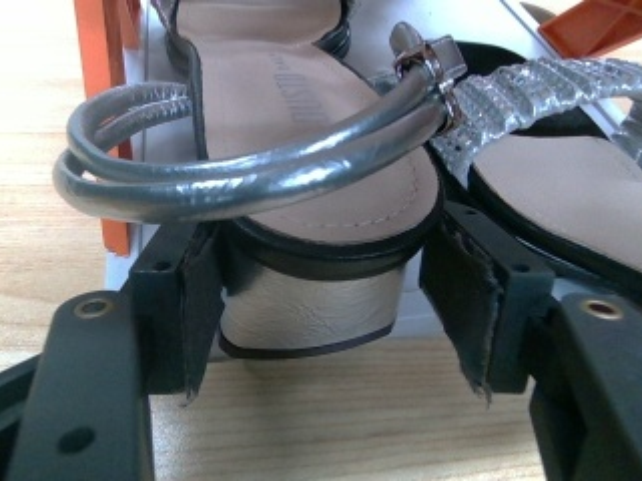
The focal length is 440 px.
Input: the camera and pixel (197,449) more than 2in apart?
Output: yes
Input: how far away is pixel (11,329) from the camera in this shot
Output: Roughly 4.7in.
Input: Give me the range from the camera to pixel (426,77).
Output: The camera is 3.7in from pixel (426,77).
Input: What's the camera's distance to pixel (155,41)?
Output: Close to 7.5in.
Input: Pixel (368,203) — depth?
Output: I'd estimate 3.6in.
Input: What's the camera depth reading for pixel (442,107)?
Output: Approximately 3.6in.
Input: Guess how far pixel (261,153) is from the lens.
Output: Maybe 2.9in.
